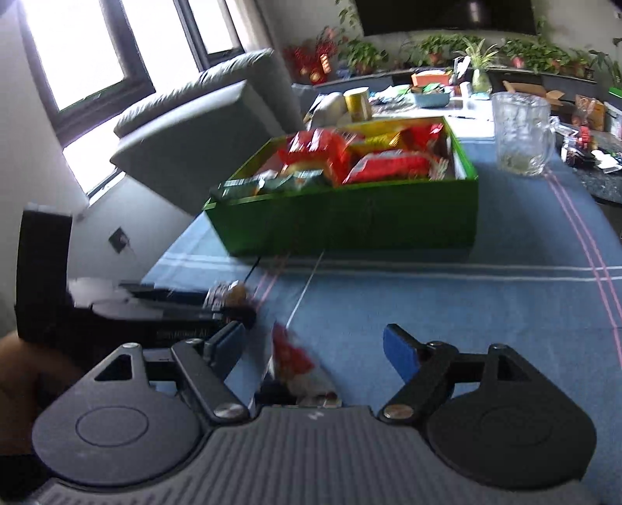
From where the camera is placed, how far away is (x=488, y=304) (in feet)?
0.616

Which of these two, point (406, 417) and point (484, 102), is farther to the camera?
point (484, 102)

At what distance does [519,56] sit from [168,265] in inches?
106.58

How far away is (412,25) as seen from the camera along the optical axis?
170.2 cm

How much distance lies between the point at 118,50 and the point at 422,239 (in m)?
1.663

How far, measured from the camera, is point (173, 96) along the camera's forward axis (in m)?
0.611

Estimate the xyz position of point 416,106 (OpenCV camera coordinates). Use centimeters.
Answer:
(38.7, -57.3, 93.9)

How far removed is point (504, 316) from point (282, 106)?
682 millimetres

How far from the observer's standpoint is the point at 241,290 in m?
0.253

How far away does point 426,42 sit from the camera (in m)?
1.687

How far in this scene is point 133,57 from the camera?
1006 millimetres

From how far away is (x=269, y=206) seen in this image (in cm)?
26.9

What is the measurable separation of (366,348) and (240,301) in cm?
11.8

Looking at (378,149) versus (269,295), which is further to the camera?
(378,149)

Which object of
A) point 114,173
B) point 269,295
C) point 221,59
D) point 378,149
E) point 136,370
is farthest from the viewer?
point 221,59

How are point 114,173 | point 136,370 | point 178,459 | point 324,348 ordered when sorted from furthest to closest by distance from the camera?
point 114,173 → point 324,348 → point 136,370 → point 178,459

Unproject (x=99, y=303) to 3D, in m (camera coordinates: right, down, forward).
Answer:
(-0.143, 0.030, 0.152)

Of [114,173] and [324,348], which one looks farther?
[114,173]

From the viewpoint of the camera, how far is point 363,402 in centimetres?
16.4

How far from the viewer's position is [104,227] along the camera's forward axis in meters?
0.957

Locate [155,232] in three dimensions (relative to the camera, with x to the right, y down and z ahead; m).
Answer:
(-0.759, -0.123, 1.228)

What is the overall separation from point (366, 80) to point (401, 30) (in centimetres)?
59.1

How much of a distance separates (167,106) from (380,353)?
0.777 m
